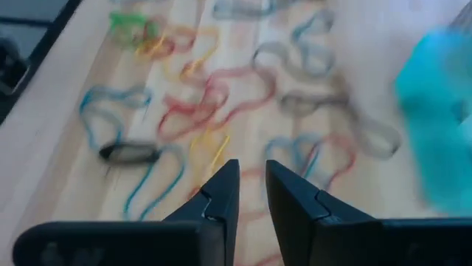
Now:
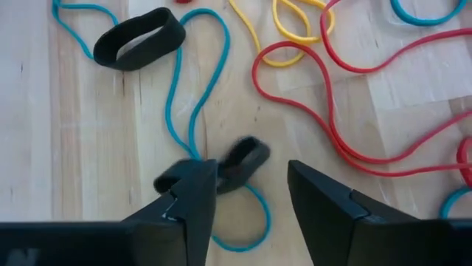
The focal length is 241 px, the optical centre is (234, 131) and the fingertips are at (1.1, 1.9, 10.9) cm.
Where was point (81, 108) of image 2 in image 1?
[69, 178]
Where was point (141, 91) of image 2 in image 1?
[117, 183]
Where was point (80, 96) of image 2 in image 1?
[73, 169]
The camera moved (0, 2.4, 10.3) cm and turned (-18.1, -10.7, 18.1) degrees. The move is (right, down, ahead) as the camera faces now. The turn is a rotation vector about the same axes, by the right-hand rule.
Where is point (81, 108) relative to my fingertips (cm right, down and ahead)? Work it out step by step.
In image 1: (69, 178)
Lens distortion: small
Without the rotation = (69, 178) rotated by (18.1, 10.7, -18.1) degrees = (140, 138)
Disparity in x = 140 − 81 = 59 px
Pixels from centre = 140 − 234 = -94 px
Depth = (focal length × move right − pixels from centre × move ahead) ÷ disparity = (241 × 0 − (-94) × 10.3) ÷ 59 = (0 − (-968.2)) ÷ 59 = 968.2 ÷ 59 = 16.4 cm
Right of the camera = (x − centre x) × depth ÷ focal length = (81 − 234) × 16.4 ÷ 241 = -10.4 cm
Down from the camera = (y − centre y) × depth ÷ focal length = (108 − 131) × 16.4 ÷ 241 = -1.6 cm
Offset = (right, down, depth) − fingertips = (-10.4, -1.6, 16.4) − (1.1, 1.9, 10.9) = (-11.5, -3.5, 5.5) cm
If I closed now, would that point be between the fingertips? no
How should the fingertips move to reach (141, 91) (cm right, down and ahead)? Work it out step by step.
In image 1: (117, 183)
Lens distortion: small
Without the rotation = (117, 183) rotated by (18.1, 10.7, -18.1) degrees = (179, 130)
Disparity in y = 130 − 91 = 39 px
Pixels from centre = 130 − 131 = -1 px
Depth = (focal length × move down − pixels from centre × move ahead) ÷ disparity = (241 × 2.4 − (-1) × 10.3) ÷ 39 = (578.4 − (-10.3)) ÷ 39 = 588.7 ÷ 39 = 15.1 cm
Right of the camera = (x − centre x) × depth ÷ focal length = (141 − 234) × 15.1 ÷ 241 = -5.8 cm
Down from the camera = (y − centre y) × depth ÷ focal length = (91 − 131) × 15.1 ÷ 241 = -2.5 cm
Offset = (right, down, depth) − fingertips = (-5.8, -2.5, 15.1) − (1.1, 1.9, 10.9) = (-6.9, -4.4, 4.2) cm
If I closed now, would that point be between the fingertips? no
